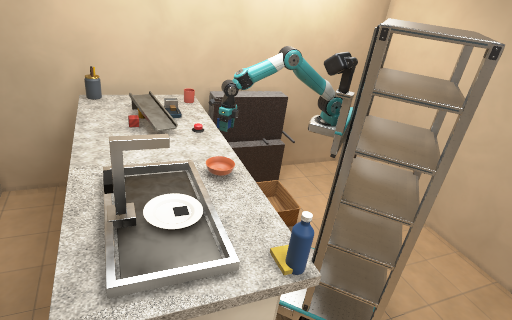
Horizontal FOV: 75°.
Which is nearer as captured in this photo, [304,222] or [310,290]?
[304,222]

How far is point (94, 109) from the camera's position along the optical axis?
2.257 m

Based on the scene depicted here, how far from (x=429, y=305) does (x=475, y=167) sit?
43.89 inches

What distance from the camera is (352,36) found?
324.0 cm

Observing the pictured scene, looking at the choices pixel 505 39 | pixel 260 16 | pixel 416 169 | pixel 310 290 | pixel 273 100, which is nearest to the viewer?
pixel 416 169

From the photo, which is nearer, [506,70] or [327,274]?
[327,274]

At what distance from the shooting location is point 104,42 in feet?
8.104

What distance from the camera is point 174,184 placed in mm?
1577

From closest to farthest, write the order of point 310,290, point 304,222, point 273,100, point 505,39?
point 304,222 < point 310,290 < point 505,39 < point 273,100

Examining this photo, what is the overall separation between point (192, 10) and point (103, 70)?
823 mm

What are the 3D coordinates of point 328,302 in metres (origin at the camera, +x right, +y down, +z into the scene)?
(0.426, 0.837, 1.967)

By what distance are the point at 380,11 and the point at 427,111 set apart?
1089 millimetres

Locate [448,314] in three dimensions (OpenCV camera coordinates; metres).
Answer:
(1.249, 1.003, 2.174)

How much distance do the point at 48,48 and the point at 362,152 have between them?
226.0 cm

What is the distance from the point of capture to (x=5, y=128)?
8.187ft

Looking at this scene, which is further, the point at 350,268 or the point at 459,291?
the point at 459,291

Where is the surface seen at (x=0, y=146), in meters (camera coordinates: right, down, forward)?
(-1.938, -0.102, 2.541)

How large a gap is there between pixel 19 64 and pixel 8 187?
1.023 m

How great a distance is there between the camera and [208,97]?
2.983 meters

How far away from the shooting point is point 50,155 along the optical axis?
2.710m

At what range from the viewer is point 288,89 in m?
3.254

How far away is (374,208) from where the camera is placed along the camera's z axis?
150.2 centimetres

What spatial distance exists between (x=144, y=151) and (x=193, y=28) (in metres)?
1.299
